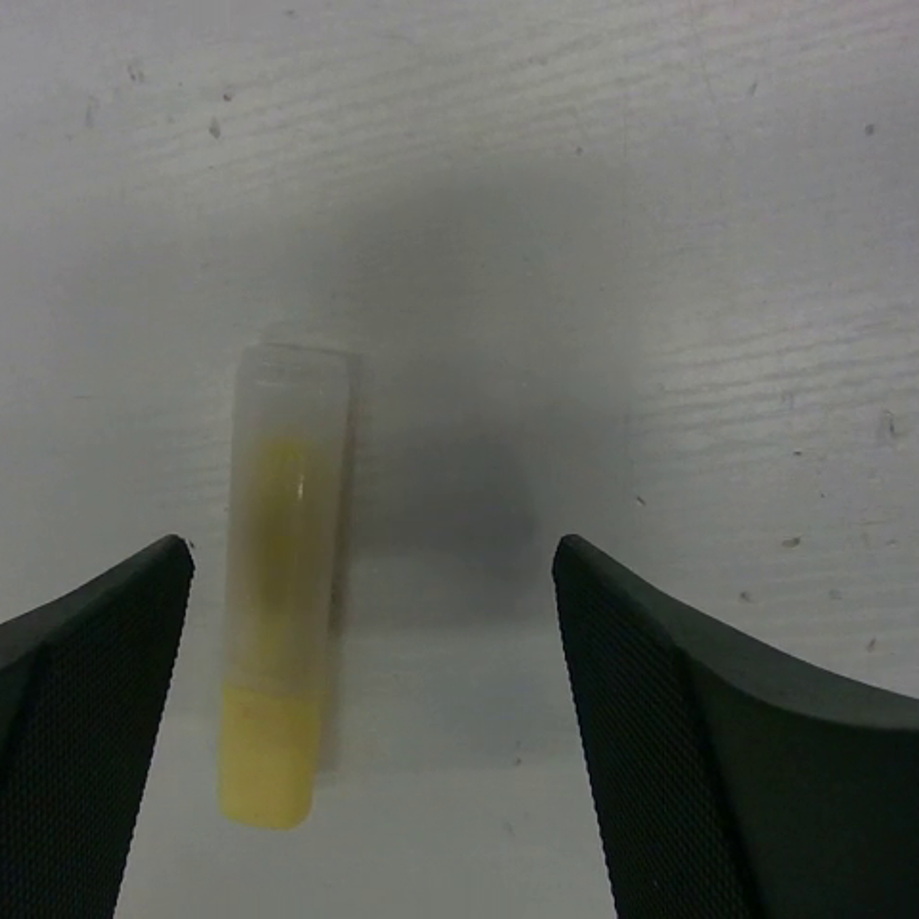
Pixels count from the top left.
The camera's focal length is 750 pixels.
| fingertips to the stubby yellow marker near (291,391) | 4 cm |
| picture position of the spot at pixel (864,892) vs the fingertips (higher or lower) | lower |
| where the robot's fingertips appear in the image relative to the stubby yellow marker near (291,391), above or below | below |
